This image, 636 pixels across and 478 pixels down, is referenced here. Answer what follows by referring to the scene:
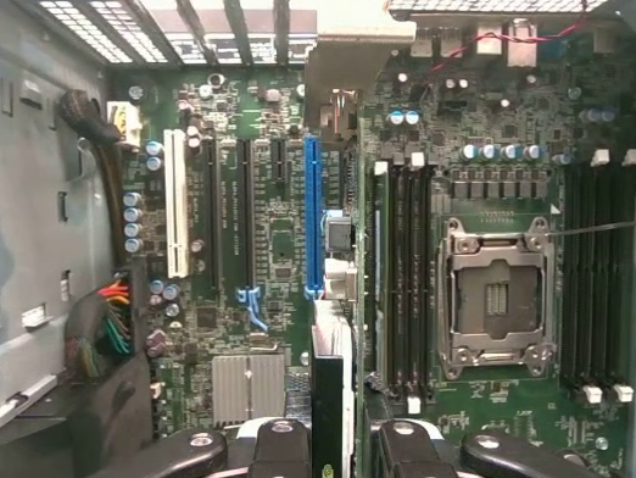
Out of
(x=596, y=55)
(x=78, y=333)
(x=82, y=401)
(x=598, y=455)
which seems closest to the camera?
(x=82, y=401)

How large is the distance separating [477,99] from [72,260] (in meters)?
0.249

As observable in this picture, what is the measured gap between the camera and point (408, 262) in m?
0.297

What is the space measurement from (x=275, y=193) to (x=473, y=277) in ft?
0.439

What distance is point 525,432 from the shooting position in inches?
12.32

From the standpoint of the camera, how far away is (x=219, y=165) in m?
0.288

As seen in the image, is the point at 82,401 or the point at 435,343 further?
the point at 435,343

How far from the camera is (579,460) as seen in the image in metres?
0.310

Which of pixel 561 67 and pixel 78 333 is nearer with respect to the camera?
pixel 78 333

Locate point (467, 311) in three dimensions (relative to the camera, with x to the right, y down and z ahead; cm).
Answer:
(9.4, 4.6, 30.2)

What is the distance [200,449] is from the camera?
94mm

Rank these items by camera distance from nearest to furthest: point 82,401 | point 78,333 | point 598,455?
1. point 82,401
2. point 78,333
3. point 598,455

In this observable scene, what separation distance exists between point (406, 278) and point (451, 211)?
0.051m

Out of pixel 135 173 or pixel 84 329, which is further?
pixel 135 173

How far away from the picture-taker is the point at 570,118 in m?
0.302

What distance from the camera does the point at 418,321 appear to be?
0.301 meters

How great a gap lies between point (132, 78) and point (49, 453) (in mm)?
206

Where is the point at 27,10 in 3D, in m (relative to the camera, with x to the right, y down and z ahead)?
(-0.120, -0.094, 0.195)

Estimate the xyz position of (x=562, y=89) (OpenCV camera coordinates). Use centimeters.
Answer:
(15.3, -9.4, 30.0)

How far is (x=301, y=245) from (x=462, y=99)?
134 millimetres

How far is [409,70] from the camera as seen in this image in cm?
28.9

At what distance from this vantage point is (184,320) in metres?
0.294

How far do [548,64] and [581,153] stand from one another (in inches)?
2.33
